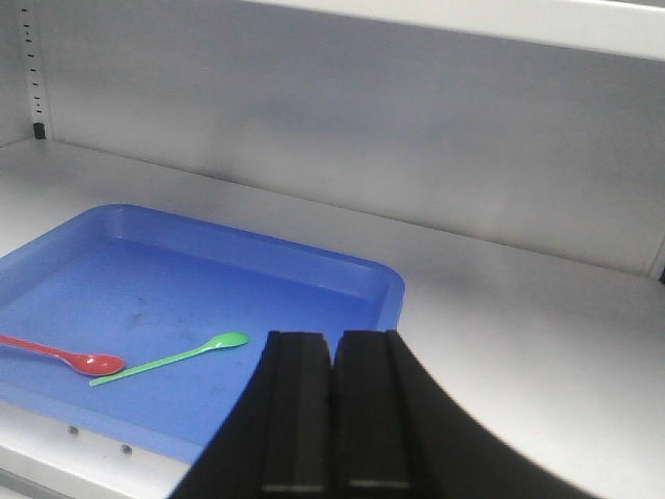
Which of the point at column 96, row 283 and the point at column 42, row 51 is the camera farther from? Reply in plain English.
I'd go with the point at column 42, row 51.
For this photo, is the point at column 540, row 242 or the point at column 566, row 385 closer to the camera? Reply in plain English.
The point at column 566, row 385 is nearer the lens.
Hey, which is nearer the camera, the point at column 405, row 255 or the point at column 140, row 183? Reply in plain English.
The point at column 405, row 255 is nearer the lens.
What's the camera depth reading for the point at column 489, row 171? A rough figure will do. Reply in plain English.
Approximately 62 cm.
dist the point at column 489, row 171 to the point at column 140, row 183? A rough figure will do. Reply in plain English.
45 cm or so.
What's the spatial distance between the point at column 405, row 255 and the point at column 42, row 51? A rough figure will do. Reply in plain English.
roughly 58 cm
